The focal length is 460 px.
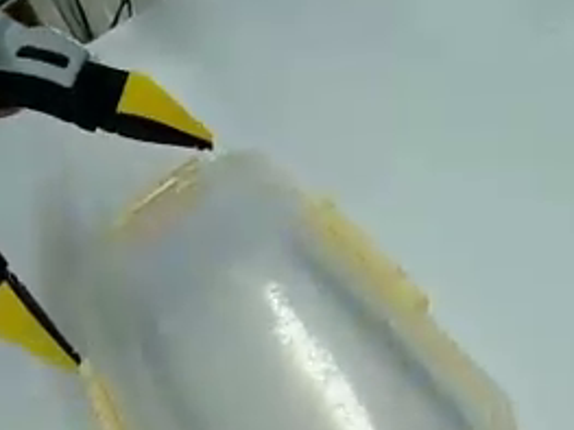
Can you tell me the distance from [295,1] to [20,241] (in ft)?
1.199

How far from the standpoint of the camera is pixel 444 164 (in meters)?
0.266

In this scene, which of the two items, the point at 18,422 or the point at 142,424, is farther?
the point at 18,422

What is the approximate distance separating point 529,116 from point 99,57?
498 mm

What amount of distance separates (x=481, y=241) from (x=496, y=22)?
24.1 centimetres

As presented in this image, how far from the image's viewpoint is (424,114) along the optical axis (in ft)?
0.980

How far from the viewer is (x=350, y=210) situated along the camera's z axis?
26.4 centimetres

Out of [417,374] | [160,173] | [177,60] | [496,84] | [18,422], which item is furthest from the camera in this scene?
[177,60]

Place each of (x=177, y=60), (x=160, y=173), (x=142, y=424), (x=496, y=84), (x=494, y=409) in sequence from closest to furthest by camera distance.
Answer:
(x=494, y=409) → (x=142, y=424) → (x=496, y=84) → (x=160, y=173) → (x=177, y=60)

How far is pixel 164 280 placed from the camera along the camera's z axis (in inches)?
10.68

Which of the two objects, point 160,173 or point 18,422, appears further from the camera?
point 160,173

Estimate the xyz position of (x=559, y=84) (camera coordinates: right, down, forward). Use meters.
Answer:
(0.196, -0.101, 0.286)

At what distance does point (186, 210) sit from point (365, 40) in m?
0.213

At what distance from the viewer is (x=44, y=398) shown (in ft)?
0.797

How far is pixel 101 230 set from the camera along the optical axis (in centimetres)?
31.9

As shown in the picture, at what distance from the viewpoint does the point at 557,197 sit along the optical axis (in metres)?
0.229

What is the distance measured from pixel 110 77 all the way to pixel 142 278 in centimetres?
13.2

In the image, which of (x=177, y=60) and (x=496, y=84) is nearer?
(x=496, y=84)

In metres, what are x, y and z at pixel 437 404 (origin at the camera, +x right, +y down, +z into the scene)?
(0.065, 0.084, 0.182)

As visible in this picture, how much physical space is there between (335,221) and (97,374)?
0.167 m

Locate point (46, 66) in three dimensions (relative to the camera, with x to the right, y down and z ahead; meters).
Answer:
(-0.109, -0.068, 0.180)

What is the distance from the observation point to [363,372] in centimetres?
20.3

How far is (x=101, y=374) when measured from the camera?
24.2cm
